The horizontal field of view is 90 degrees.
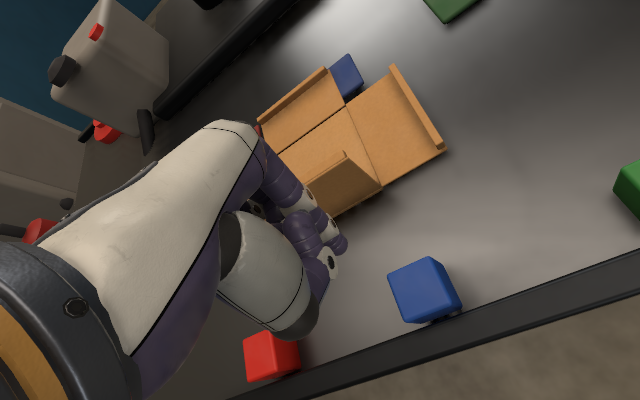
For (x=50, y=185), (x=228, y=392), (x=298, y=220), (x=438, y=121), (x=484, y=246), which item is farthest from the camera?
(x=50, y=185)

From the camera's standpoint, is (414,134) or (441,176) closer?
(441,176)

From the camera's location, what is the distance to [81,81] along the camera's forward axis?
0.738 meters

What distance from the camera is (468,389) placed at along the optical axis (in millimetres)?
1004

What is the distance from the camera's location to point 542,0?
14.91 inches

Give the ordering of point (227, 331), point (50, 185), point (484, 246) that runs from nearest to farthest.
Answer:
point (484, 246)
point (227, 331)
point (50, 185)

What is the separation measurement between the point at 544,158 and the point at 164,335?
372 millimetres

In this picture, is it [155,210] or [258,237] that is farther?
[258,237]

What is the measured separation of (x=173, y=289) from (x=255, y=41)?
0.770 metres

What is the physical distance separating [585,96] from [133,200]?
1.342 ft

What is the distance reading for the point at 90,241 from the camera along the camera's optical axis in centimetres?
7.0

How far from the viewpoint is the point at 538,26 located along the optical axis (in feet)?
1.218

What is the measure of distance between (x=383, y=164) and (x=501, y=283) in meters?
0.191

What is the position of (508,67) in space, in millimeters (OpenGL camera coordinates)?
(222, 156, -376)

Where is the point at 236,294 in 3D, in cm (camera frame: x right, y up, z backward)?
(-2.6, -3.0, -10.0)

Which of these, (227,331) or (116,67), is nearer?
(227,331)

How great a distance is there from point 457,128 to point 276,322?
0.354 m

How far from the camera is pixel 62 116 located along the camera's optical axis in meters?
2.800

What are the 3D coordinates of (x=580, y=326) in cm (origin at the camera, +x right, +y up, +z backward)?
(74.0, -35.9, -90.6)

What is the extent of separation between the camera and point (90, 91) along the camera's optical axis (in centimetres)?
76.2

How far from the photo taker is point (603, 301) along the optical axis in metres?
0.247

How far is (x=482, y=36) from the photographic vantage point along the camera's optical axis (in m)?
0.408

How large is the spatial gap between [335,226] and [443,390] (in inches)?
44.21
